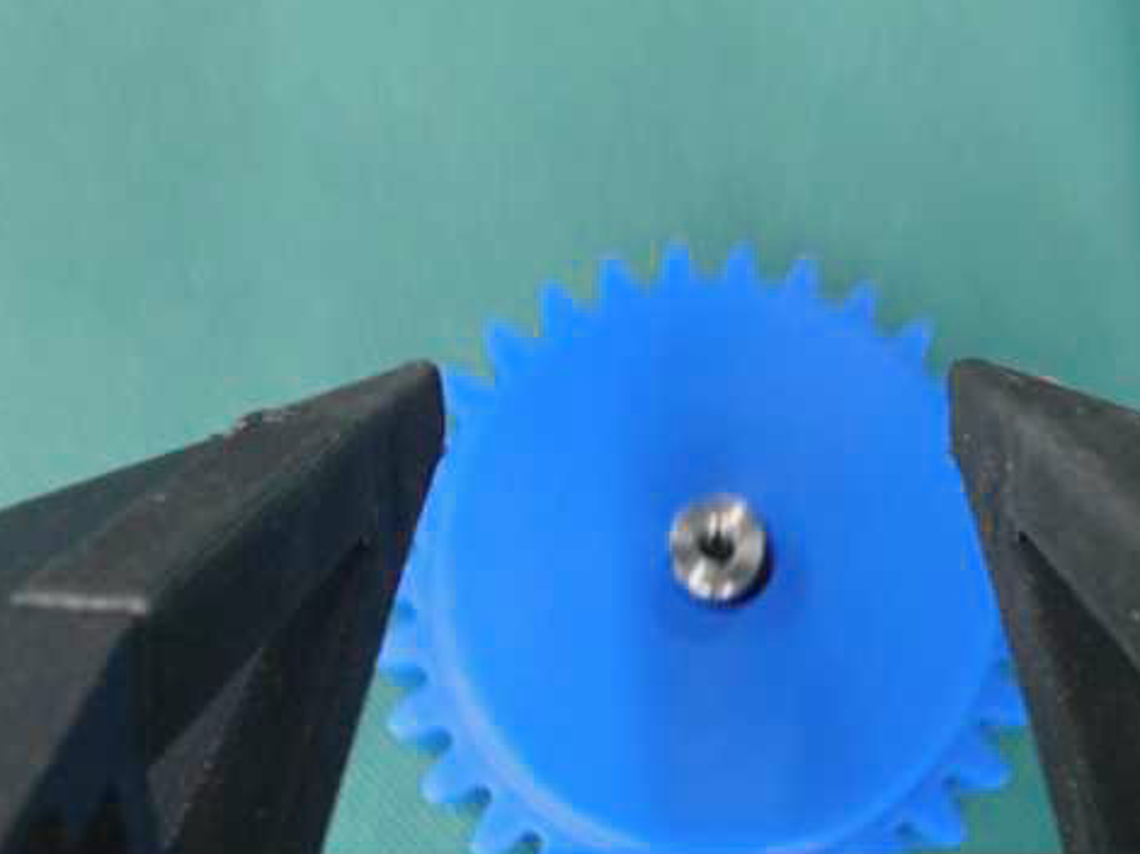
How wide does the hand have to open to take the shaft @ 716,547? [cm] 1.2cm
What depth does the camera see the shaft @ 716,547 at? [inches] 7.6in
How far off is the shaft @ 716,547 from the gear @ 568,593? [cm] 1.9cm
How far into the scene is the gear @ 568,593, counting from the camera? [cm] 19.2cm
